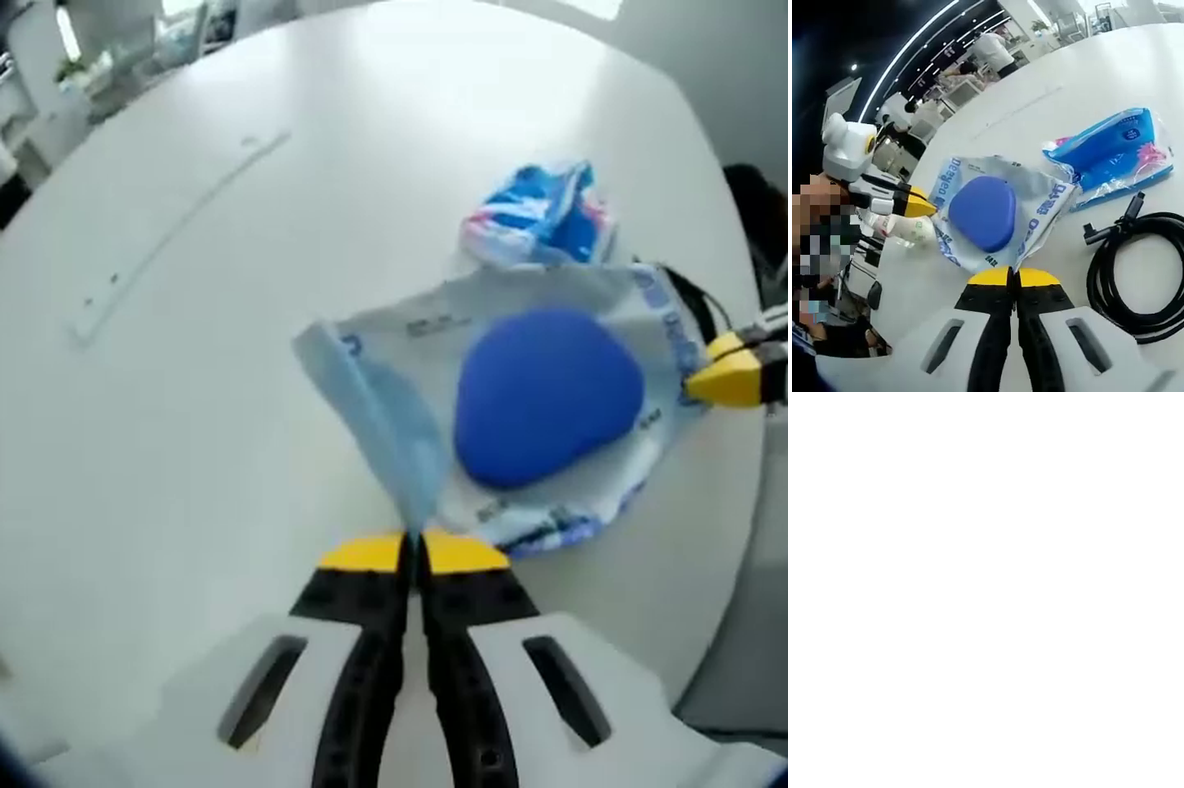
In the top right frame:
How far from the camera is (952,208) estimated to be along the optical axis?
0.215 meters

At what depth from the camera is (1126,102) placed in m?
0.175

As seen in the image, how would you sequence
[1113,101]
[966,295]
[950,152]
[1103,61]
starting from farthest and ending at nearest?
[950,152]
[1103,61]
[1113,101]
[966,295]

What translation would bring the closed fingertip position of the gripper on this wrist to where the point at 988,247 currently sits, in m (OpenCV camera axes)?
(-0.030, -0.008, 0.023)

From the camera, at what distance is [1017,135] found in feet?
1.074

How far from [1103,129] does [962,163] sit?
19.0cm

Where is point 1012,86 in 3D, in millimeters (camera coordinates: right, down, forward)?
(83, -425, 571)

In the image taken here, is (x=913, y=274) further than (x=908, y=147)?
No

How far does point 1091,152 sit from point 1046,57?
0.825 meters

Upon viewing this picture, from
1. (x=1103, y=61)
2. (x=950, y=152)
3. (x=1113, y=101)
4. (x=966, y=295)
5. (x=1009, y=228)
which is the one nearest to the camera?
(x=966, y=295)

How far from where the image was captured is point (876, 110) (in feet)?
13.999

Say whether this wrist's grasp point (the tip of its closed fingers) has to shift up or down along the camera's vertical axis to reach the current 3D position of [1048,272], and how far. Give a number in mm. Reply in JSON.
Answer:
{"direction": "down", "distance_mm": 21}

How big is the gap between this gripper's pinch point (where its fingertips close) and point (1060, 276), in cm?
4.1

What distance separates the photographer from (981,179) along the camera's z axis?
202mm

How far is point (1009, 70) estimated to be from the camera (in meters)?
2.098

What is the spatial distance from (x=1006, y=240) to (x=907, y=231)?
0.234 metres

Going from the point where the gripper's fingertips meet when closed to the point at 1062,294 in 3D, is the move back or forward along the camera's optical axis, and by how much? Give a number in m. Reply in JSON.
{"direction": "back", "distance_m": 0.058}

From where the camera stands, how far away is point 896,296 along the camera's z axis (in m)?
0.323

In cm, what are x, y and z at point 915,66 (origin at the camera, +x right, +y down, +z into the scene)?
(-235.6, -376.2, 372.7)

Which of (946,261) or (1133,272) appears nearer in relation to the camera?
(1133,272)

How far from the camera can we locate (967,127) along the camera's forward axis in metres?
0.604

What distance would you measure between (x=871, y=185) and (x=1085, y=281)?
0.269 meters

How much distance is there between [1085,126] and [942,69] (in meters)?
3.328

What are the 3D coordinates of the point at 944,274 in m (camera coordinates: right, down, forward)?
(-0.073, 0.123, 0.250)

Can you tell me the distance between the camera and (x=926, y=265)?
297 mm

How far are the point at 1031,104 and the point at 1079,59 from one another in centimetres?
28.3

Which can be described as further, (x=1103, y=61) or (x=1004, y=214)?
(x=1103, y=61)
